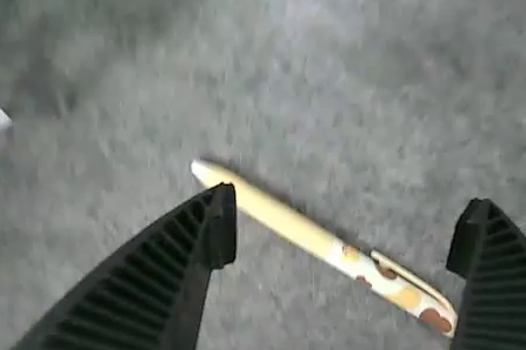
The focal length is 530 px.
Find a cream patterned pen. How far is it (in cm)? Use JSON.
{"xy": [283, 220], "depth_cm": 23.0}
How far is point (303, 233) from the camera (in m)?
0.23
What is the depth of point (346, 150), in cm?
23.3
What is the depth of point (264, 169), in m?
0.23
